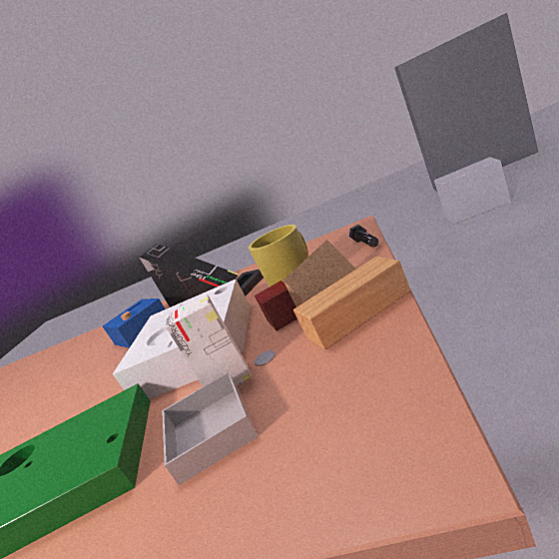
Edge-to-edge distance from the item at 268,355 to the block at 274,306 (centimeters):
4.4
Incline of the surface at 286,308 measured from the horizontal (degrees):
90
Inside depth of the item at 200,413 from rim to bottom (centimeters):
2.2
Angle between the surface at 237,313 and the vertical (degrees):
0
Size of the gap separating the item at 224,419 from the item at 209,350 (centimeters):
0.8
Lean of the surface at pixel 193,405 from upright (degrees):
0
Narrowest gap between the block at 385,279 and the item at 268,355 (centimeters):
4.1
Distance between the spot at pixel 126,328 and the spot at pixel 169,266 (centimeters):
14.1
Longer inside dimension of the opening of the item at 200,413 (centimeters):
8.5
